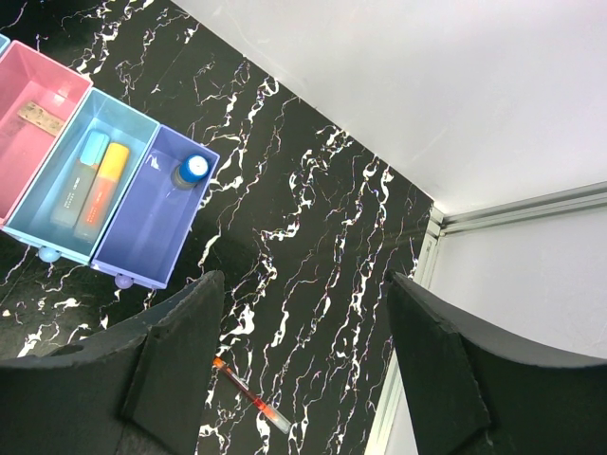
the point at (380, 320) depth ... 61.2 centimetres.
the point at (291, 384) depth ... 51.7 centimetres.
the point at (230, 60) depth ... 54.9 centimetres.
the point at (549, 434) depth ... 5.4 centimetres.
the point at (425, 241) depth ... 69.9 centimetres.
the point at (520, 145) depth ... 52.4 centimetres.
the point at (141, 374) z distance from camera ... 7.6 centimetres.
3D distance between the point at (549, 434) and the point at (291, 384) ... 50.2 centimetres.
